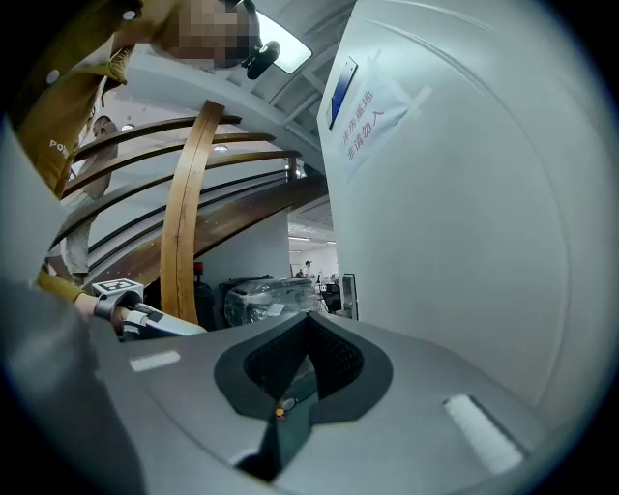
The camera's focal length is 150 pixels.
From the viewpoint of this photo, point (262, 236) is 228.4 cm away.
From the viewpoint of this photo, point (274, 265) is 237.2 cm away.
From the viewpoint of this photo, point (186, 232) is 54.6 cm away.
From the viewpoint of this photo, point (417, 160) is 18.1 cm away.
